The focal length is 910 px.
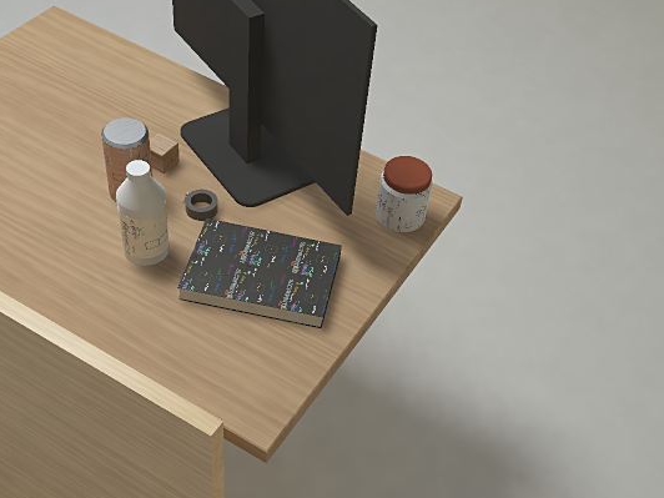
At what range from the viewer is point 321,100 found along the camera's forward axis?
4.045 feet

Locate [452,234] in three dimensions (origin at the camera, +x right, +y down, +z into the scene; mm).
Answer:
(300, -37, 2251)

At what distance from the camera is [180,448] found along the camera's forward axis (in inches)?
37.13

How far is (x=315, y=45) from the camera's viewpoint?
3.910ft

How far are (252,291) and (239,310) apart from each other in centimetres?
3.3

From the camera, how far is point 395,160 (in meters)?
1.362

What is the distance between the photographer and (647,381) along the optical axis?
1.989 meters

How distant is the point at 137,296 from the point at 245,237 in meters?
0.174

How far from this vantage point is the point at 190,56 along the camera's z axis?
2648mm

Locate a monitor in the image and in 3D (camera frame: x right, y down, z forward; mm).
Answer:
[275,71], at (-81, -254, 1314)

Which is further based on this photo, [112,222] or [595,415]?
[595,415]

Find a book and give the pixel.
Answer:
[261, 272]

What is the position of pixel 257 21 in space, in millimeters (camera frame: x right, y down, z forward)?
(-103, -315, 1273)

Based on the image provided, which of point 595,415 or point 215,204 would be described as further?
point 595,415

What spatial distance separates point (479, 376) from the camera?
1.963 m

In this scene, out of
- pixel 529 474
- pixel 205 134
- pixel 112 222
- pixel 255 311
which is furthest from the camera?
pixel 529 474

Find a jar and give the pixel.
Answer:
(403, 194)

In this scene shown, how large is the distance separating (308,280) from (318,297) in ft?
0.112

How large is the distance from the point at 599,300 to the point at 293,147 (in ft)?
3.556

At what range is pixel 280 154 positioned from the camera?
1.480 m
